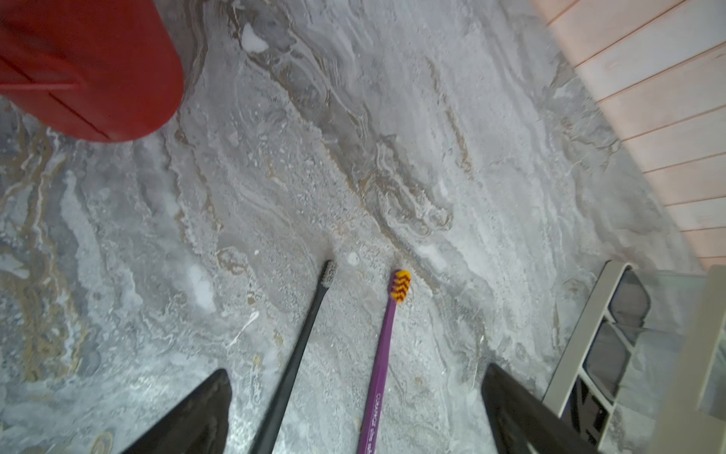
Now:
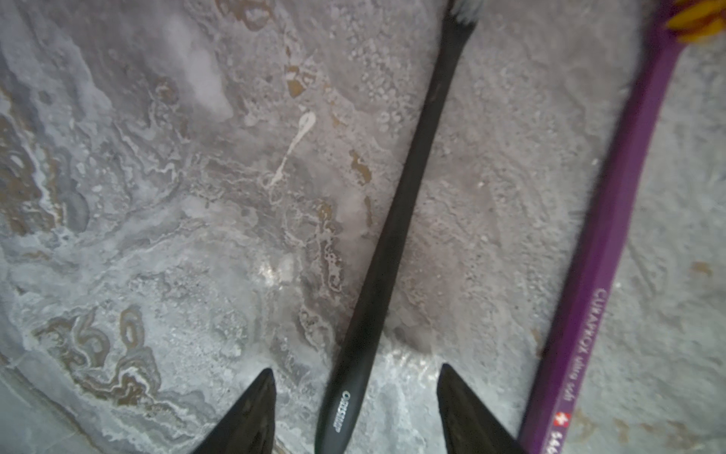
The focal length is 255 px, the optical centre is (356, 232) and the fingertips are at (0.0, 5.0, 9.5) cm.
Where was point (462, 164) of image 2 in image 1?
[324, 336]
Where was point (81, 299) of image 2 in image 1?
[64, 427]
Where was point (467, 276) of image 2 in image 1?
[325, 390]
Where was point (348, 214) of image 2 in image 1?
[269, 361]
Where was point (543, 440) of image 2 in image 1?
out of view
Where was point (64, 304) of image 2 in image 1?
[46, 433]
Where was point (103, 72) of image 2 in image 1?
[143, 286]
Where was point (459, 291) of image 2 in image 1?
[321, 399]
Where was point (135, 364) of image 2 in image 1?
out of view
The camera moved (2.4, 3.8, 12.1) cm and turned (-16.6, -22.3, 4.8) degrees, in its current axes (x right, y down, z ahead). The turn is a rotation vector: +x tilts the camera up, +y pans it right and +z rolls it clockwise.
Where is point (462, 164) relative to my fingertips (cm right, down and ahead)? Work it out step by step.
Match in image 1: (324, 336)
Lens distortion: small, but non-square pixels can throw off triangulation
Depth ≈ 9.0 cm
Right of the camera ≈ 3.8 cm
Down from the camera ≈ -2.2 cm
Offset = (right, down, depth) − fingertips = (3.8, -2.2, 9.0) − (0.0, 5.0, 9.5) = (3.8, -7.2, -0.5) cm
Between the fingers? no
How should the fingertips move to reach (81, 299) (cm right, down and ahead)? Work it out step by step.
Match in image 1: (64, 427)
Lens distortion: small
Without the rotation = (64, 427) rotated by (16.6, 22.3, -4.8) degrees = (257, 310)
Disparity in x = 257 − 81 = 176 px
Pixels from centre = 257 − 356 = -99 px
Depth = (focal length × move right − pixels from centre × move ahead) / disparity = (255 × 2.4 − (-99) × 12.1) / 176 = (612 − (-1197.9)) / 176 = 1809.9 / 176 = 10.3 cm
Right of the camera ≈ -11.2 cm
Down from the camera ≈ 2.5 cm
Offset = (right, down, depth) − fingertips = (-11.2, 2.5, 10.3) − (0.0, 5.0, 9.5) = (-11.2, -2.5, 0.8) cm
Between the fingers? no
